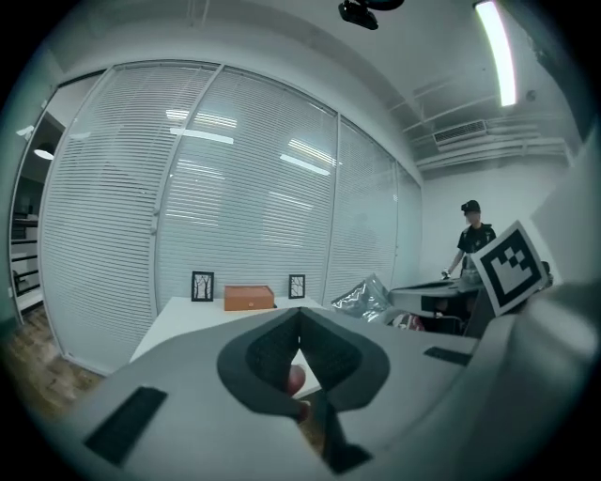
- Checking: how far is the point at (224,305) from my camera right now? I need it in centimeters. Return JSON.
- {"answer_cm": 56.6}
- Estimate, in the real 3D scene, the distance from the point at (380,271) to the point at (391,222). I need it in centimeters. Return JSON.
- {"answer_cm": 58.9}
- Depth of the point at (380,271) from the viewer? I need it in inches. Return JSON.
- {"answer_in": 55.1}
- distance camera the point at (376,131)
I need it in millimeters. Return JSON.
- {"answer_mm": 1393}
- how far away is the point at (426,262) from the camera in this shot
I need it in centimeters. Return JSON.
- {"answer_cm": 199.5}
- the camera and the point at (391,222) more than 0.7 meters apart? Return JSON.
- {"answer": true}
